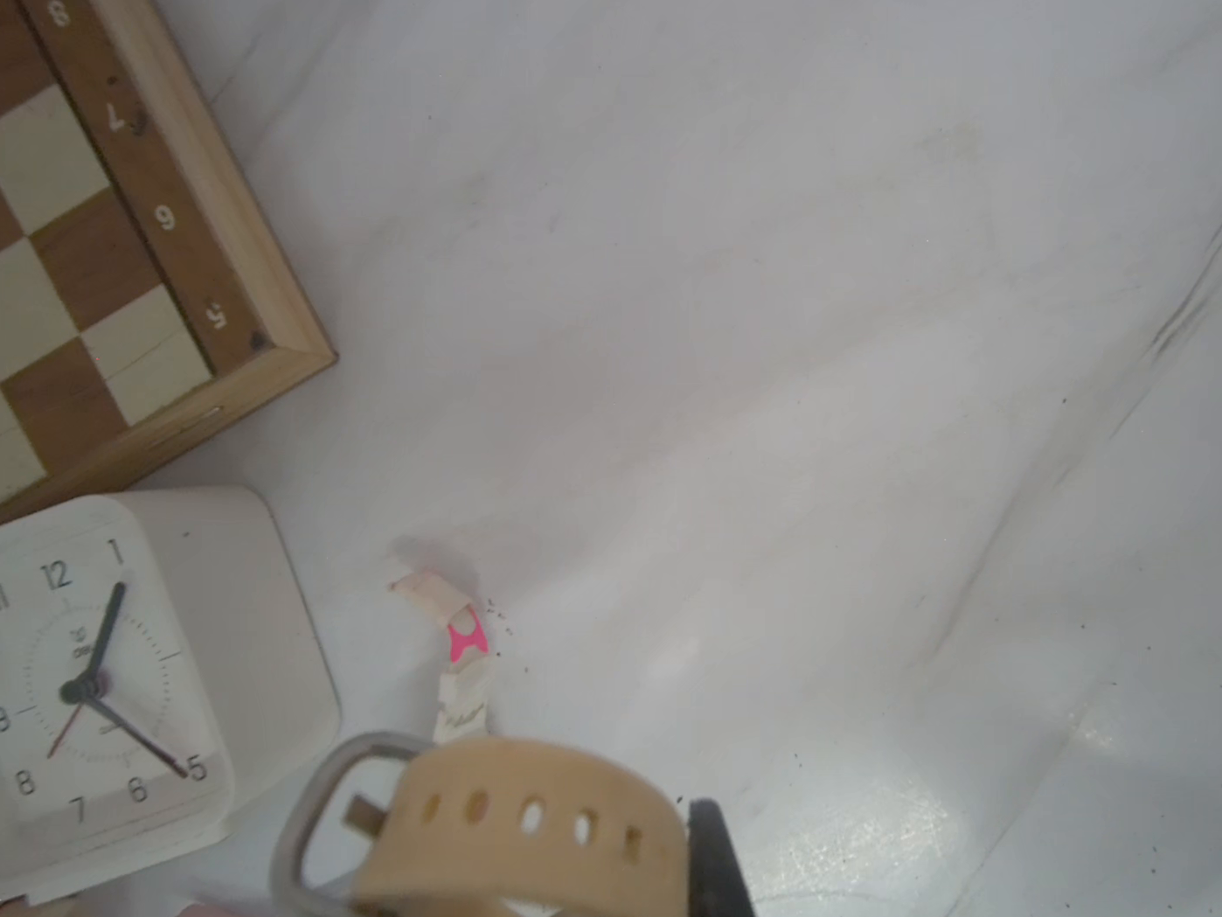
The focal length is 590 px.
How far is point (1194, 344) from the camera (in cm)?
16.9
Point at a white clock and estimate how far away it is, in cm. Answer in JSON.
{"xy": [101, 686], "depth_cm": 15.0}
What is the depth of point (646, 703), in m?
0.181
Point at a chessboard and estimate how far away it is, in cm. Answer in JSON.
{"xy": [89, 315], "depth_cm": 14.9}
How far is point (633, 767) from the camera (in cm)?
18.2
